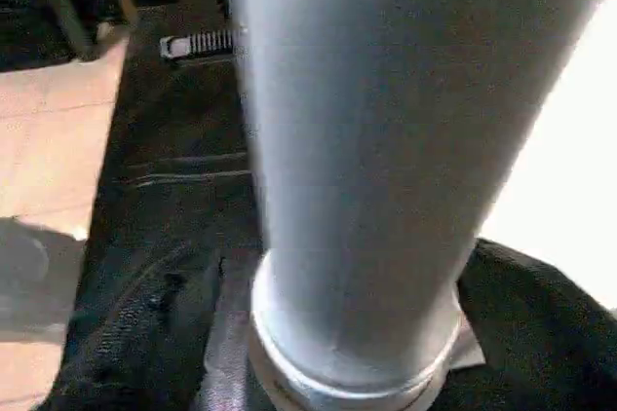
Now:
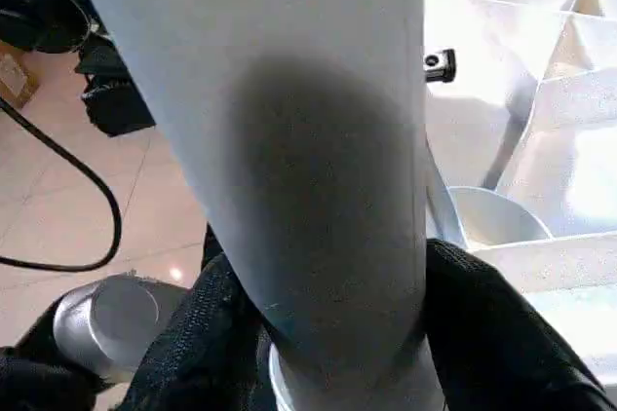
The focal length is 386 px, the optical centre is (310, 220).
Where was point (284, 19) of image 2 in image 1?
out of view
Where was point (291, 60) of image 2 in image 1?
out of view
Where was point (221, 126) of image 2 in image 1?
moved
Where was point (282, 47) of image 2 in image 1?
out of view
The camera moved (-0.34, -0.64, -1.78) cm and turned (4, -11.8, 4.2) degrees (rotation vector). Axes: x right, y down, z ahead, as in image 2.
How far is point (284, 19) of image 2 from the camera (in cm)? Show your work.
Same point in image 1: out of view, so can't triangulate
Depth ≈ 4.5 cm
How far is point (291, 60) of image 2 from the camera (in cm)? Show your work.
Same point in image 1: out of view, so can't triangulate
Depth ≈ 4.7 cm
